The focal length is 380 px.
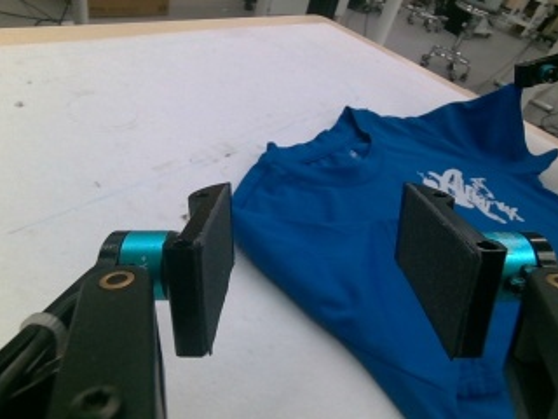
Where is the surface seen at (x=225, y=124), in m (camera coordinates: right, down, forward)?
(-0.045, -0.071, 0.319)

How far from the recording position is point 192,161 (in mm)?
272

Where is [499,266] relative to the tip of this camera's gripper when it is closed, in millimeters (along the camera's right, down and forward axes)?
(33, 4, -40)

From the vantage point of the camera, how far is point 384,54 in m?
0.600

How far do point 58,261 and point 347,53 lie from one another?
49.9cm

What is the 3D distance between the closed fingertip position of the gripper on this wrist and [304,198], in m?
0.159

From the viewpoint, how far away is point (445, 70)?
278.2 centimetres

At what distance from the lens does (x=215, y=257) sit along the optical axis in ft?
0.289

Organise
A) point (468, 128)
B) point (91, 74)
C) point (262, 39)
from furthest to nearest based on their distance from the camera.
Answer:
1. point (262, 39)
2. point (468, 128)
3. point (91, 74)

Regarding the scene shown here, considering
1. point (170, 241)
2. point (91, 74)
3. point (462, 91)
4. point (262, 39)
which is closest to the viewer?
point (170, 241)

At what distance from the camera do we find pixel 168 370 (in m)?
0.162

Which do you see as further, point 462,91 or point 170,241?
point 462,91

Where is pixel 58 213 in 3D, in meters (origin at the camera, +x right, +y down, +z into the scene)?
(-0.121, 0.002, 0.207)

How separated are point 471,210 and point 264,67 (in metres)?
0.269

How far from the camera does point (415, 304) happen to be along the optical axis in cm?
22.4

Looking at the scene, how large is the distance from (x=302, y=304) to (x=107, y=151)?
16.6 cm

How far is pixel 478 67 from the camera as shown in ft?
9.665

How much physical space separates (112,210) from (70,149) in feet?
0.208

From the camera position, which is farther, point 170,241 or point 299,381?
point 299,381

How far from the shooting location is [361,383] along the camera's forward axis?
0.181 meters

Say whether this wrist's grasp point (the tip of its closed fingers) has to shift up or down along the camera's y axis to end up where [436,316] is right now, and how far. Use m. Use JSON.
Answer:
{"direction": "down", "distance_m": 0.018}

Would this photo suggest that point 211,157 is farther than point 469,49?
No

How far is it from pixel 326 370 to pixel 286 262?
0.062 metres

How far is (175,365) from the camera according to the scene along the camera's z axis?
0.540 ft

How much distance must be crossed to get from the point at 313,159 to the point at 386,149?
3.48 inches

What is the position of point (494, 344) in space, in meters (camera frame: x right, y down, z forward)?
(0.126, 0.079, 0.218)

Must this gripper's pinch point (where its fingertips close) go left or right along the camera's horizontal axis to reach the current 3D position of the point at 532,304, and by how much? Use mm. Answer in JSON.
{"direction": "right", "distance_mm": 35}
